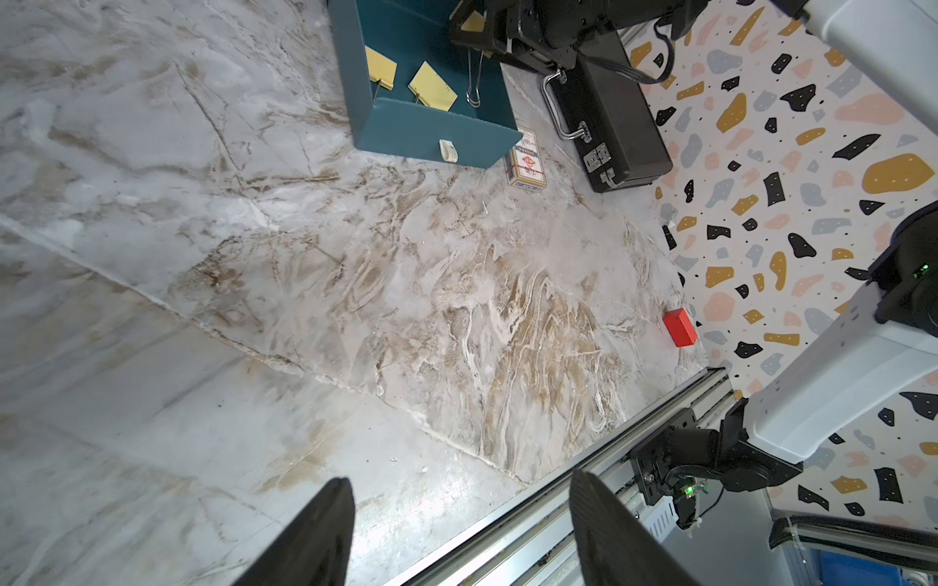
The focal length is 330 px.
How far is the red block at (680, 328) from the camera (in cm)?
57.3
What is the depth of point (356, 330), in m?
0.289
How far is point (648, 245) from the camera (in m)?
0.643
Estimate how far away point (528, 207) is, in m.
0.463
